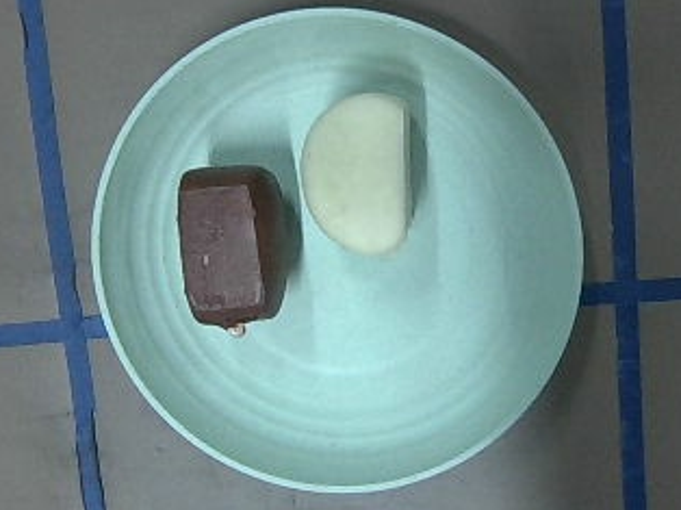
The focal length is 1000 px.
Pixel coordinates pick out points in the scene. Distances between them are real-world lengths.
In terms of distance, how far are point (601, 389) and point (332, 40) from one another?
190mm

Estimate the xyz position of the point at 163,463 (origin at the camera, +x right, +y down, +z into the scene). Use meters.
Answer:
(-0.078, 0.093, 0.465)

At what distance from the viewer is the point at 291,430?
0.445m

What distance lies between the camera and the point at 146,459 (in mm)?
466

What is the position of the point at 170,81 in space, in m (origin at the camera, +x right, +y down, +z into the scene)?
(-0.067, -0.069, 0.404)

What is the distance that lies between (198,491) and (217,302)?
11.2cm

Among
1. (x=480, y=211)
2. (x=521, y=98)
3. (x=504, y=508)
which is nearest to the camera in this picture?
(x=521, y=98)

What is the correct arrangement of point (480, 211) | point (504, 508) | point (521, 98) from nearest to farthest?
1. point (521, 98)
2. point (480, 211)
3. point (504, 508)

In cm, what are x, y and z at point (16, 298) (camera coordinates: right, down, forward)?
(-14.1, 1.9, 45.8)

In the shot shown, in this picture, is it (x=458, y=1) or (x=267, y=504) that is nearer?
(x=458, y=1)

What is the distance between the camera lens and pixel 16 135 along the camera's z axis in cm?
44.4

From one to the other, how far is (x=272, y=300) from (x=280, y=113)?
8.0cm

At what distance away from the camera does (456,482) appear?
45.1cm

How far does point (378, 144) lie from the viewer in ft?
1.256

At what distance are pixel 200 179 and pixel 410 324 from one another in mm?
111

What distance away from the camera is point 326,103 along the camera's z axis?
0.421 m

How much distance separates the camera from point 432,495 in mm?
453

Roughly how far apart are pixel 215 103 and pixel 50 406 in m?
0.157

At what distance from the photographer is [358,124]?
15.09 inches

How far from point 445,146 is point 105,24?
0.152 metres

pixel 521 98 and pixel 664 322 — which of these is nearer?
pixel 521 98

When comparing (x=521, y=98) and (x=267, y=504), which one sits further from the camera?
(x=267, y=504)

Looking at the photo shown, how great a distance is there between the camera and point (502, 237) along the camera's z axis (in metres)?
0.422
